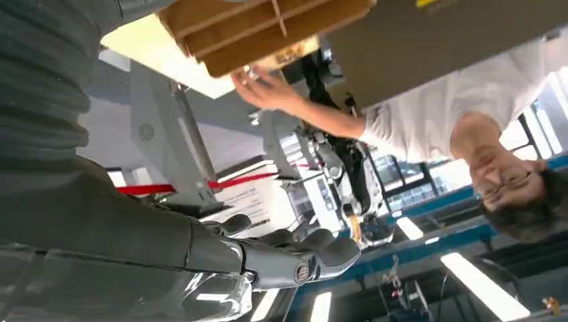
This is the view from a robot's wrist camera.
> How far apart, point to point, are the surface at (339,141) and the surface at (105,160) (metres)? A rough figure will do.
The surface at (339,141) and the surface at (105,160) are 2.8m apart.
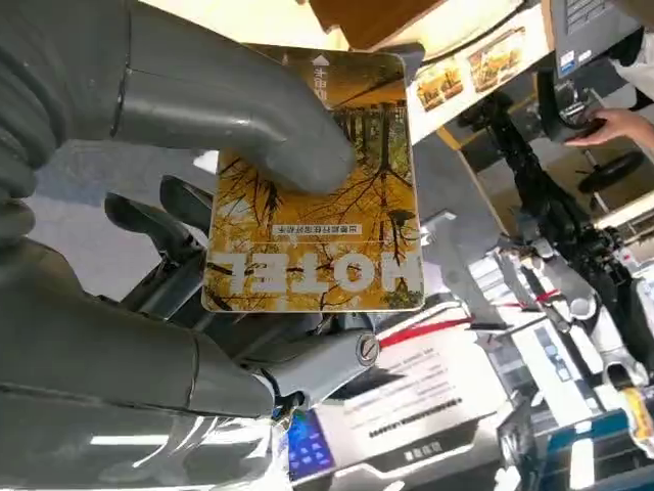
> How far apart, point to point, are the surface at (92,146) and the surface at (381,33) (metres)? A rough figure will do.
The surface at (92,146) and the surface at (381,33) are 1.6m apart.
